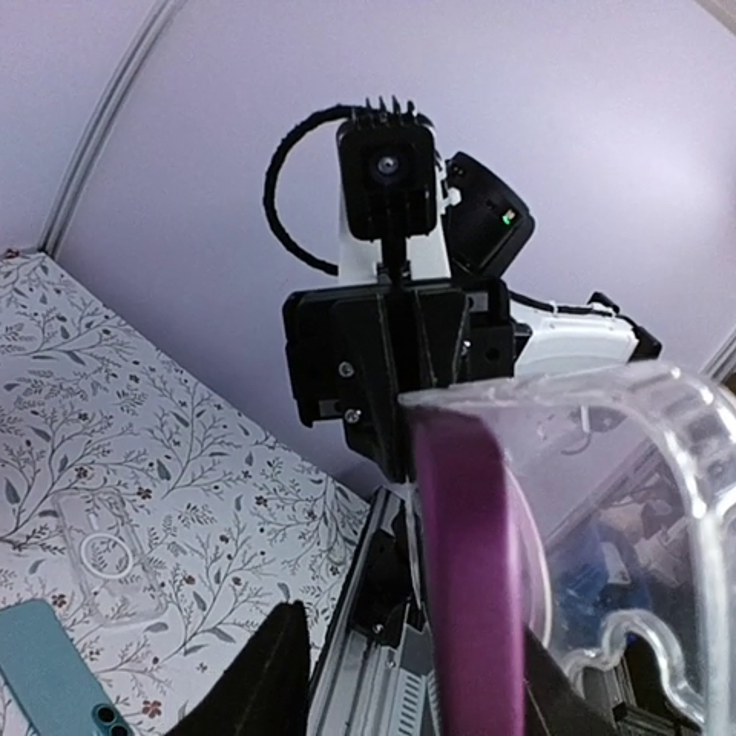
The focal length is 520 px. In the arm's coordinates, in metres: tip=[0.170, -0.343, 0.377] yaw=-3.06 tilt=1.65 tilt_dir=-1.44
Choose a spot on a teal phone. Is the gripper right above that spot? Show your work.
Teal phone: at (62, 696)
Going straight down, the gripper lands: below the image
Error right in the image ≈ -0.059 m
Error up in the image ≈ 0.111 m
Image right, in the arm's axes = (cos(yaw), sin(yaw)) = (cos(-3.06), sin(-3.06)) = (-0.997, -0.082)
Image up, in the arm's axes = (-sin(yaw), cos(yaw)) = (0.082, -0.997)
Move = error right × image right + error up × image up = -0.059 × (-0.997, -0.082) + 0.111 × (0.082, -0.997) = (0.068, -0.106) m
Target = tip + move = (0.170, -0.343) + (0.068, -0.106) = (0.238, -0.449) m
Distance to move = √(0.068² + (-0.106)²) = 0.126 m
Lined up (within 0.02 m)? 0.126 ≥ 0.02, so no
